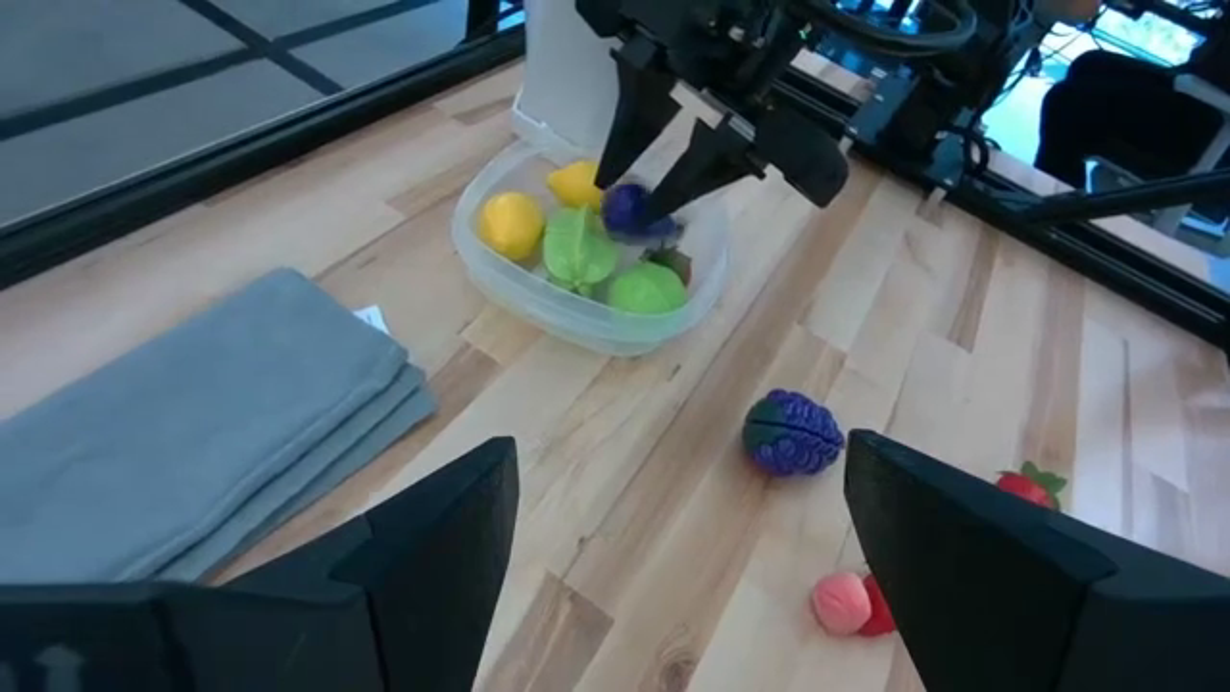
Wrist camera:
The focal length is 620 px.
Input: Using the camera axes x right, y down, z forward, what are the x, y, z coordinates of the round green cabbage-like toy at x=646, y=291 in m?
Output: (0.016, -0.037, 0.379)
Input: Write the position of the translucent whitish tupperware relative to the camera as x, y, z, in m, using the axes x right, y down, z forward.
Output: (-0.002, -0.011, 0.361)
